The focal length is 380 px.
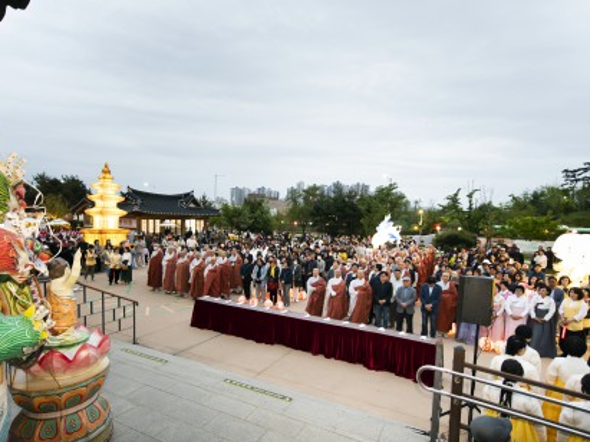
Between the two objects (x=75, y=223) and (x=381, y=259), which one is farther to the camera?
(x=75, y=223)

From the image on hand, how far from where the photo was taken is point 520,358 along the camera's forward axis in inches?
204

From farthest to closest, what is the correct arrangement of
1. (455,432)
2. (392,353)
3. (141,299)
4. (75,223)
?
(75,223) > (141,299) > (392,353) > (455,432)

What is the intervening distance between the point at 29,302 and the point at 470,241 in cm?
3076

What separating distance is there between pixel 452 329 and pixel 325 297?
3.54 metres

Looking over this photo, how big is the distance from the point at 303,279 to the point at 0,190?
12213 millimetres

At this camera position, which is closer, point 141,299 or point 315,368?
point 315,368

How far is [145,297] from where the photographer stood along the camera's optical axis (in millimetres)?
13512

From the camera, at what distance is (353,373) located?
732 cm

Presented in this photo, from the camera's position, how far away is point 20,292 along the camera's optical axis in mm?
3023

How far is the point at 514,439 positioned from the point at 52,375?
501 centimetres

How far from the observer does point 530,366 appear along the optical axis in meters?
4.89

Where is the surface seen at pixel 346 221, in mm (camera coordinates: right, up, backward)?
(4631, -144, -35209)

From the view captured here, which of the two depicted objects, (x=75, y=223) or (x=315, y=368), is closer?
(x=315, y=368)

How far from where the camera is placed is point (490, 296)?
16.7ft

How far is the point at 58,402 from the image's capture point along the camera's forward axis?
3658mm

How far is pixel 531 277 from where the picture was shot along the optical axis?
1275 cm

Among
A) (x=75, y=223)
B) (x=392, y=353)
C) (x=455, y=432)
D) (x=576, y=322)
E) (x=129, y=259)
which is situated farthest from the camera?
(x=75, y=223)

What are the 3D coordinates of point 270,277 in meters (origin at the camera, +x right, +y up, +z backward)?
(-0.82, -1.86, -12.27)

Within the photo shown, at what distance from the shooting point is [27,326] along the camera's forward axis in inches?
94.8

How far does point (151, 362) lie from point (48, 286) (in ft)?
11.2

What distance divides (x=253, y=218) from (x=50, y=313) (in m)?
35.1

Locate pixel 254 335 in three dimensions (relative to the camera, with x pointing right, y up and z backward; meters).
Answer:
(-0.98, -2.76, -8.98)
